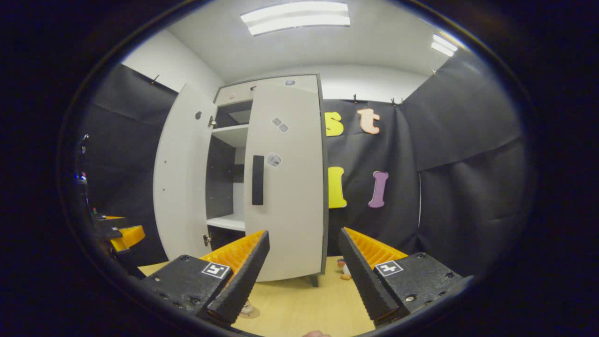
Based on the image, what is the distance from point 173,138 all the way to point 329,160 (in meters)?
0.917

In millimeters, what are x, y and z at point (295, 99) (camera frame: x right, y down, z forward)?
(-17, -300, 519)

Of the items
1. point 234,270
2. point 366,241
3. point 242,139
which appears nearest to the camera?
point 234,270

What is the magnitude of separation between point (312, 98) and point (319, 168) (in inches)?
12.81

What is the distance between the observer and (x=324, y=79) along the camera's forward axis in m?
1.344

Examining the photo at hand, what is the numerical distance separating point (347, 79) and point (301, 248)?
5.669 feet

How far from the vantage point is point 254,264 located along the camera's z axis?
0.092m

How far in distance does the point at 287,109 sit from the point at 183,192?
0.507 metres

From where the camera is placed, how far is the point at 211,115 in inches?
21.95

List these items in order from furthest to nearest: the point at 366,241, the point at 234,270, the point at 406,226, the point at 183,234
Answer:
the point at 406,226, the point at 183,234, the point at 366,241, the point at 234,270

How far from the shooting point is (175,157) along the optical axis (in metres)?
0.377

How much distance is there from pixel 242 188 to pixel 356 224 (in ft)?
2.642

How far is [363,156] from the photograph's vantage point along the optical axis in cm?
100.7

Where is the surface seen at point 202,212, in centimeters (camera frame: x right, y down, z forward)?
(-40.7, 20.5, 50.7)

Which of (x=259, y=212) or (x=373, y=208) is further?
(x=373, y=208)

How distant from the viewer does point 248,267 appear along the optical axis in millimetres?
80

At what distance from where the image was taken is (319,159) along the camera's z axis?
491 millimetres

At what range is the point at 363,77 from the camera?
1.295 m

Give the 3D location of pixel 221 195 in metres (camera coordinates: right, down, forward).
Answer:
(-0.394, 0.155, 0.675)

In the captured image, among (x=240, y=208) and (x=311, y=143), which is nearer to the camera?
(x=311, y=143)

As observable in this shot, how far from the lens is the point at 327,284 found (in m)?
0.496

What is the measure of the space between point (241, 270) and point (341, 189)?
0.963 meters

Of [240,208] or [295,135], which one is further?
[240,208]
